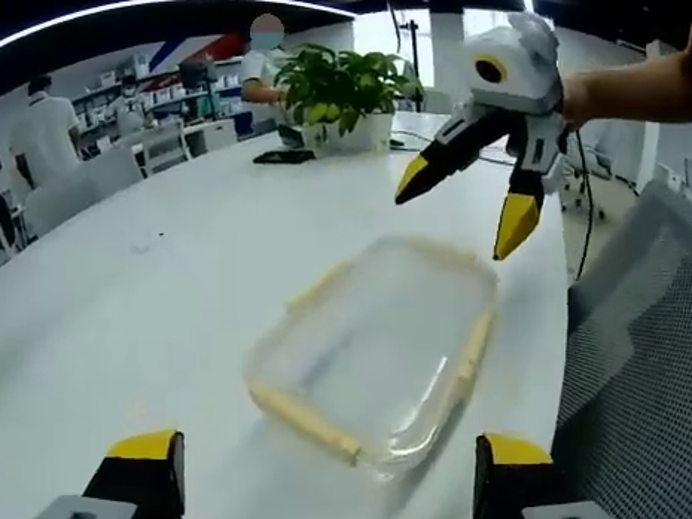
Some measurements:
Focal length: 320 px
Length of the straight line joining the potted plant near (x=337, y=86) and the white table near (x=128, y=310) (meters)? Close to 0.70 m.
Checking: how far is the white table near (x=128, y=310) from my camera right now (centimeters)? It's 30 cm away.
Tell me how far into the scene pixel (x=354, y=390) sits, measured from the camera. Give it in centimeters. 21 cm, roughly.
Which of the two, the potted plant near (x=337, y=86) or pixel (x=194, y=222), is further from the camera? I think the potted plant near (x=337, y=86).
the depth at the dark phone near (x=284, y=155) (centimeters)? Looks like 82 cm.
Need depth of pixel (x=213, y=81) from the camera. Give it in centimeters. 365 cm.
